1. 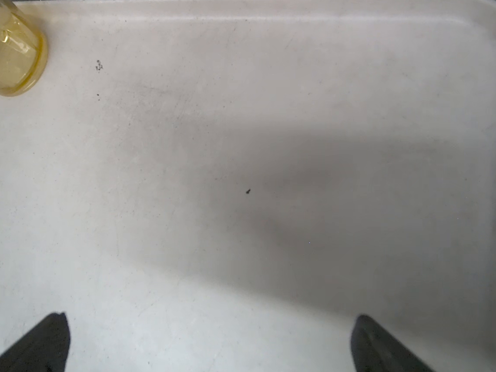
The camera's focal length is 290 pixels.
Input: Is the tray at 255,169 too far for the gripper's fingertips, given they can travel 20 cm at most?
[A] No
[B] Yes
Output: A
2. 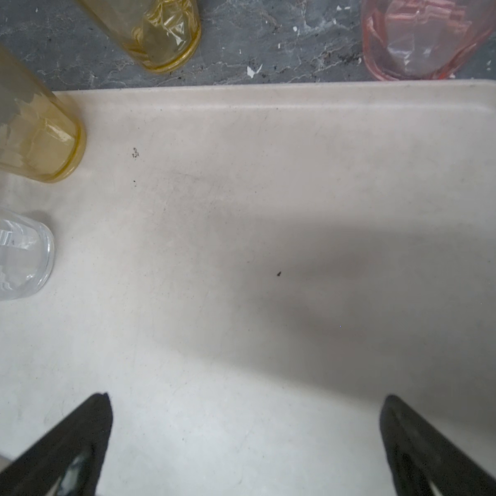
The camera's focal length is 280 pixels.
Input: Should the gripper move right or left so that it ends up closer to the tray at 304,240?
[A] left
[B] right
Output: B
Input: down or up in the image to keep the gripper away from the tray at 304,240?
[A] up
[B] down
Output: B
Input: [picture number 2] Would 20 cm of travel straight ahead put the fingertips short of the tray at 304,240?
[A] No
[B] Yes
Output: A
